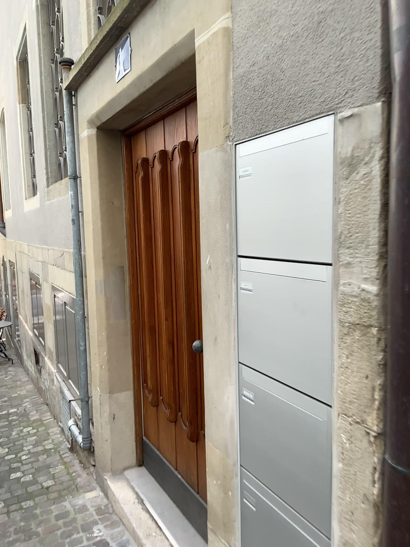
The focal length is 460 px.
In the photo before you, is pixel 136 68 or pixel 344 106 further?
pixel 136 68

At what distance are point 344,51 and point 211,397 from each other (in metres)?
1.07

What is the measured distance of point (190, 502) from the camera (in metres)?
2.30

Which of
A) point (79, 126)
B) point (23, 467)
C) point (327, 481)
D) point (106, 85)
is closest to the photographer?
point (327, 481)

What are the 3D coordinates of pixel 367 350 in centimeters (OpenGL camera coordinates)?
(32, -16, -91)

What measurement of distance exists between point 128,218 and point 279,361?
1.77 metres

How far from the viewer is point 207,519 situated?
1630 millimetres

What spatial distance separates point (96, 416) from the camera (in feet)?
9.66

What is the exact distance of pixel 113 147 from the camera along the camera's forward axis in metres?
2.73

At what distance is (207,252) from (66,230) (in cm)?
291

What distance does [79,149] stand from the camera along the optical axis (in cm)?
281

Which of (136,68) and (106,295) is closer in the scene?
(136,68)

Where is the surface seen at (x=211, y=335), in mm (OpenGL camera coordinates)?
(18, -205, -1472)

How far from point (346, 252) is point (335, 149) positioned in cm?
21

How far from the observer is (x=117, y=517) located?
104 inches

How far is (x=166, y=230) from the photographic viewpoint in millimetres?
2334

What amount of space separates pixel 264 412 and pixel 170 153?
4.64 ft

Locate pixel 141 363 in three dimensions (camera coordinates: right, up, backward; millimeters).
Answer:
(-402, -565, -2826)

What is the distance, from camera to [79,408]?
3377mm

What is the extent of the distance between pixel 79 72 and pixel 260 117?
1847 millimetres

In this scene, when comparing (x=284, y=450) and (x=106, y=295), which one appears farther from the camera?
(x=106, y=295)

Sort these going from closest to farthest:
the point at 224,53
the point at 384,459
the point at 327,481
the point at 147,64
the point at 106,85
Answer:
1. the point at 384,459
2. the point at 327,481
3. the point at 224,53
4. the point at 147,64
5. the point at 106,85

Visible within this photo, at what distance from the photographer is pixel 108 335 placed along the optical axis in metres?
2.82
